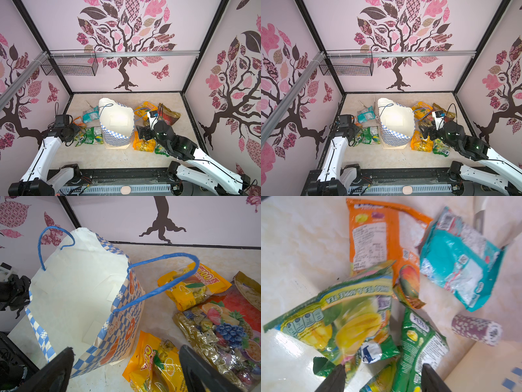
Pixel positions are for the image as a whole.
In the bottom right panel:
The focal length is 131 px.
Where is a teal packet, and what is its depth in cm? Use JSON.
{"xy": [459, 268], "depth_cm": 22.5}
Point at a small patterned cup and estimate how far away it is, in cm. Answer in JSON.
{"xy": [475, 329], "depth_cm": 22.3}
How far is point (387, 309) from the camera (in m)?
0.134
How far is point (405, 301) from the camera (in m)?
0.192
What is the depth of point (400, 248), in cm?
17.3
